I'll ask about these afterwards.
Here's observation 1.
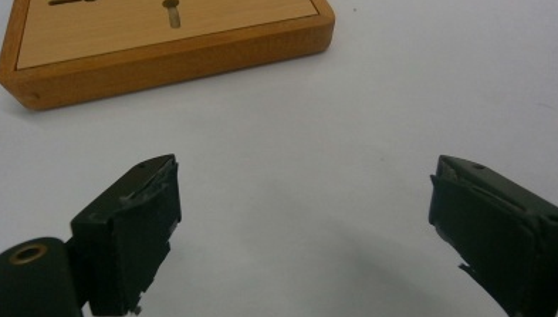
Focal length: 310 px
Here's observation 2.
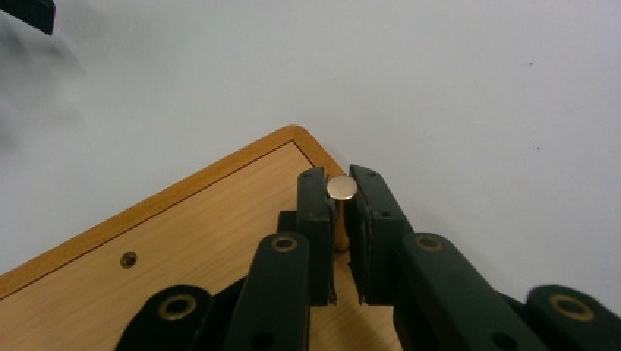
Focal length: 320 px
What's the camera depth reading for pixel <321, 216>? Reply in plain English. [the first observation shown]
It's 5.2 inches away.
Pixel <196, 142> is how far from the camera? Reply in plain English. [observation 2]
6.6 inches from the camera.
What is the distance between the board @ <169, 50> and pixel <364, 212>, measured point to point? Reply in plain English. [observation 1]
4.8 inches or so.
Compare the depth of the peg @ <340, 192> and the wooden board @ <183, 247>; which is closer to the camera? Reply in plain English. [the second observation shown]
the peg
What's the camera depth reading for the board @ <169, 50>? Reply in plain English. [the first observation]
About 6.1 inches.
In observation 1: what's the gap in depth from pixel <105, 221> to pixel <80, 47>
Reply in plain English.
Around 3.7 inches, I think.
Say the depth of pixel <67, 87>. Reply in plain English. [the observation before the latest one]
6.0 inches, roughly.
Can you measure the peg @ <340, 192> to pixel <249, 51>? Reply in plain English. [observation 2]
Around 6.0 inches, point to point.
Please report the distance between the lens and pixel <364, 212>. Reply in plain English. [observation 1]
Roughly 5.3 inches from the viewpoint.
